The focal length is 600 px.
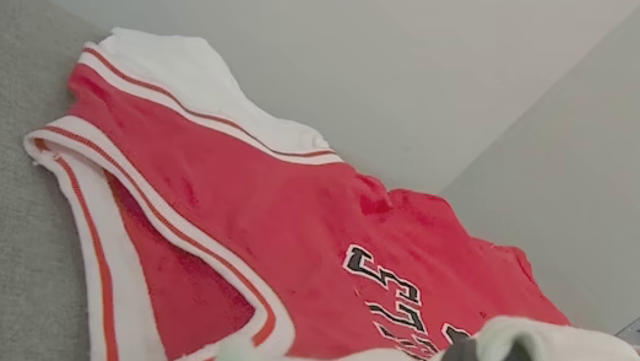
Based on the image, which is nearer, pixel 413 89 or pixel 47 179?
pixel 47 179

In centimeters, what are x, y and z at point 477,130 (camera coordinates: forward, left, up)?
(81.5, -21.1, 7.2)

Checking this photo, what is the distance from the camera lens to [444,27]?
689mm

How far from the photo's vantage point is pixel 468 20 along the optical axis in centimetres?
69.0

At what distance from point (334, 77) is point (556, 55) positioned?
0.290m

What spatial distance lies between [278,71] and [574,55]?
0.380 metres

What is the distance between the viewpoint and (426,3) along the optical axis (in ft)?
2.173

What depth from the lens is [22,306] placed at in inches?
8.81

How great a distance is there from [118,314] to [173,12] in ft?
1.407

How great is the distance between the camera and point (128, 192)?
0.291 m

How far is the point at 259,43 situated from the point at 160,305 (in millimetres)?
440

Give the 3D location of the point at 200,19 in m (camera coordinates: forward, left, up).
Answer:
(0.625, 0.103, 0.147)

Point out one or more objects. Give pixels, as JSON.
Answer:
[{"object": "garment", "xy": [261, 226]}]

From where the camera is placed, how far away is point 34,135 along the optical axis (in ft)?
0.913

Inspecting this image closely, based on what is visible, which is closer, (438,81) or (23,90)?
(23,90)

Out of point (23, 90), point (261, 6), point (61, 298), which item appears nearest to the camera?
point (61, 298)

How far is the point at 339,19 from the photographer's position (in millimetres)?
657

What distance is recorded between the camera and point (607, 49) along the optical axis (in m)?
0.736
